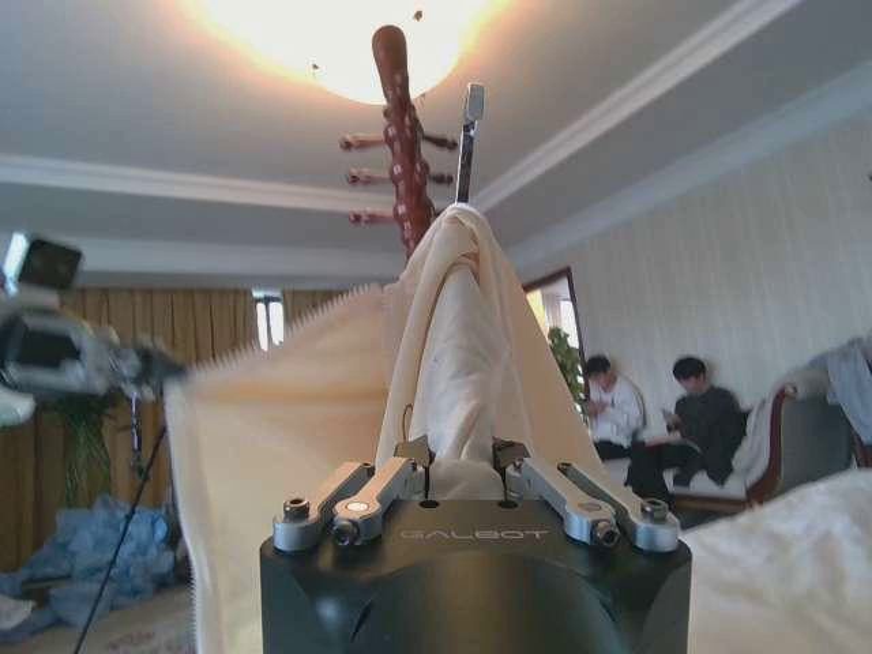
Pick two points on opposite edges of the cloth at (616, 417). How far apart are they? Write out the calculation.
Real span ≈ 49.0 cm
Edge pixels: (615, 383), (618, 444)
Span in the image = √((618 − 615)² + (444 − 383)²) = 61 px
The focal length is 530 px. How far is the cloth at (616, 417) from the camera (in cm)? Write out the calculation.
Distance = focal length × real span / span in the image = 530 × 49.0 / 61 = 425.7 cm
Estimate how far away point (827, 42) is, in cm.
262.6
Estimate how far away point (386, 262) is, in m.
5.203
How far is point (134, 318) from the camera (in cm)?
455.0
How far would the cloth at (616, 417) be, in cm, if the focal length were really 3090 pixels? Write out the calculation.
Distance = focal length × real span / span in the image = 3090 × 49.0 / 61 = 2482.1 cm
